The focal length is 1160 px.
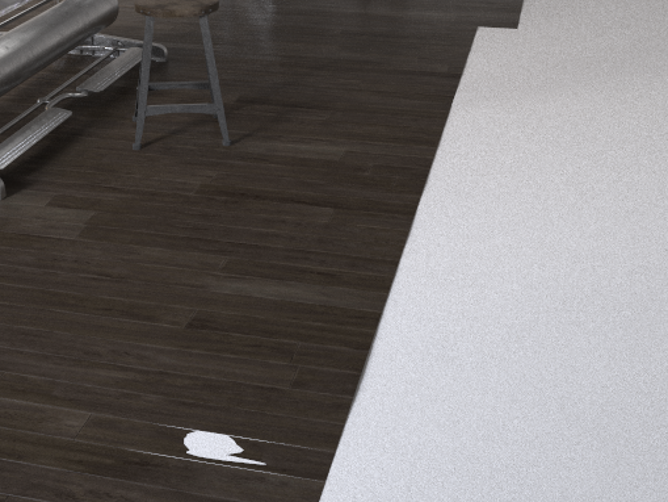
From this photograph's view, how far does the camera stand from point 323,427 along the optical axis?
8.75 ft

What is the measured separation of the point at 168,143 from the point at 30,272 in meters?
1.14

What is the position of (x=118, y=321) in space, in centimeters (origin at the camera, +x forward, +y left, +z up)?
(307, 57, -19)

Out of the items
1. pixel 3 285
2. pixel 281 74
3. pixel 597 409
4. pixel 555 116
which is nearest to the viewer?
pixel 597 409

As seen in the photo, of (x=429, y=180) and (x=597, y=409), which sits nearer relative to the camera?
(x=597, y=409)

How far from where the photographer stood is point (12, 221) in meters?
3.63

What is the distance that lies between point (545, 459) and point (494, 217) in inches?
51.2

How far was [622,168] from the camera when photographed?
13.8 ft

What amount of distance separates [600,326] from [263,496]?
114 centimetres

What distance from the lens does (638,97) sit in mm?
4951

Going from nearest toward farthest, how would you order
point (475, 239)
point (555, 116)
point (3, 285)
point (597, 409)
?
1. point (597, 409)
2. point (3, 285)
3. point (475, 239)
4. point (555, 116)

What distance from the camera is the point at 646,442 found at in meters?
2.67

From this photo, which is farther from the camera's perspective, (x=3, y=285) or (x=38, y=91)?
(x=38, y=91)

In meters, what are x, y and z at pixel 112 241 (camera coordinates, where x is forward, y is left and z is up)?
(3.52, 0.68, 0.03)

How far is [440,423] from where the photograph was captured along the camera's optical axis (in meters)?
2.70

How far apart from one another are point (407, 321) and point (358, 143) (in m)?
1.37

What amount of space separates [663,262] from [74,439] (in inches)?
72.2

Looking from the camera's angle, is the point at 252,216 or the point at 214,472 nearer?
the point at 214,472

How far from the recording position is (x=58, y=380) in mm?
2797

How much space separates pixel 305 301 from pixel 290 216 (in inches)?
23.0

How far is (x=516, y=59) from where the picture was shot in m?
5.45

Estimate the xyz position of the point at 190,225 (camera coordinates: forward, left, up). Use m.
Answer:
(3.65, 0.45, 0.08)

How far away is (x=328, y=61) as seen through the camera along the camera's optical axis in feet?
17.6
